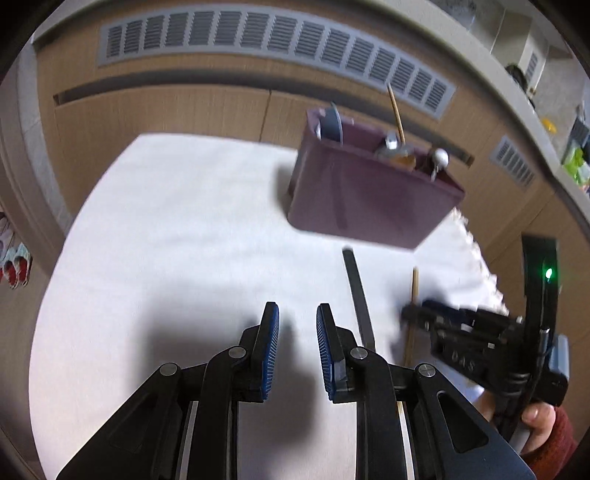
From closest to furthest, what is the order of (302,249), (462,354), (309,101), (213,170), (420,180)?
(462,354)
(420,180)
(302,249)
(213,170)
(309,101)

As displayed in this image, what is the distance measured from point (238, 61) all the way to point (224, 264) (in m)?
0.28

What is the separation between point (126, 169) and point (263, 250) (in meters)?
0.23

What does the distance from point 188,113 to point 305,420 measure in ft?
1.33

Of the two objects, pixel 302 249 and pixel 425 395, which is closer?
pixel 425 395

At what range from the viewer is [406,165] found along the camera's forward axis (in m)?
0.18

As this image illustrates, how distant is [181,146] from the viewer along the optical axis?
0.28 metres

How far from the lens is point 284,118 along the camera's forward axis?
31.1cm

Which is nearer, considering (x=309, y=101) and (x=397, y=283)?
(x=397, y=283)

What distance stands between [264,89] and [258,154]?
106 millimetres

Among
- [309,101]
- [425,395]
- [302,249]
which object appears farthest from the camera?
[309,101]

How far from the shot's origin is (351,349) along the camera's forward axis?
0.08 meters

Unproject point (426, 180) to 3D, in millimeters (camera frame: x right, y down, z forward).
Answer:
(122, -65, 180)

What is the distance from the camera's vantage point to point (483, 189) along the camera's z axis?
42.7cm

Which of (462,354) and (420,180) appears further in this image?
(420,180)

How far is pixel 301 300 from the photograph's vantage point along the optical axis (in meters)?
0.19

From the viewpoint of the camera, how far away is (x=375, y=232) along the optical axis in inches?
9.49

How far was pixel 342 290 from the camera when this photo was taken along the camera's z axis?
0.21 metres

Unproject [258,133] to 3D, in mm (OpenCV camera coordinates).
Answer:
(-60, -186, 325)

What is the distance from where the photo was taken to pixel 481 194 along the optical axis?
1.444 feet

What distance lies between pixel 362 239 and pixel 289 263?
3.74 inches

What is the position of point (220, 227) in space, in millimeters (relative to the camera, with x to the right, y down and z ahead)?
(-75, -22, 215)

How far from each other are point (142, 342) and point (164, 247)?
0.291ft
